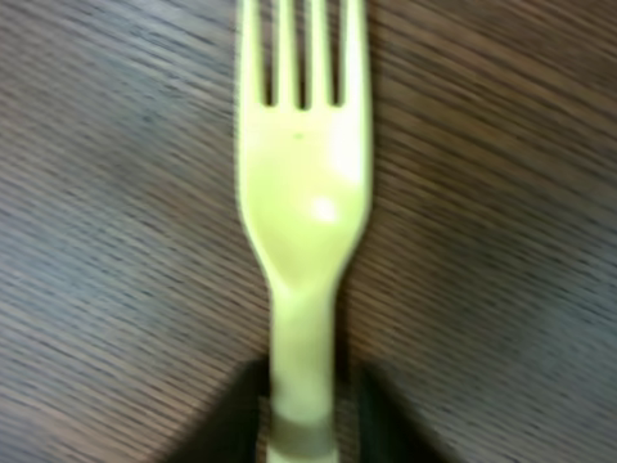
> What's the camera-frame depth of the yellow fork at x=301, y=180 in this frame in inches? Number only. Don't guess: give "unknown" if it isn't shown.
3.2
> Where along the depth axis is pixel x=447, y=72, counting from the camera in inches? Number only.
3.2
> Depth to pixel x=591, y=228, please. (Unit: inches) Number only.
3.4
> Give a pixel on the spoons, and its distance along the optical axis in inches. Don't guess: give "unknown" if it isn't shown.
unknown
